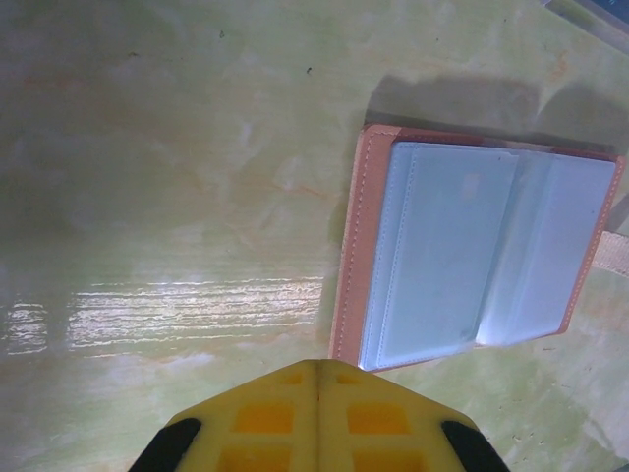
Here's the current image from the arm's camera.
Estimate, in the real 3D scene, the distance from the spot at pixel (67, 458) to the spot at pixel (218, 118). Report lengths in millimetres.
Roughly 127 millimetres.
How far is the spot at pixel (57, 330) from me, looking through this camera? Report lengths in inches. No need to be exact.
5 inches.
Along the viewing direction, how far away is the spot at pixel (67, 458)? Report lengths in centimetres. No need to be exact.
Close to 13 centimetres.
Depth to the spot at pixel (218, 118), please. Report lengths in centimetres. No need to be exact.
It's roughly 12 centimetres from the lens.
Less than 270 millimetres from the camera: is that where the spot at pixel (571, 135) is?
yes
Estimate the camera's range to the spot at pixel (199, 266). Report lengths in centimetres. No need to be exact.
13 centimetres from the camera.
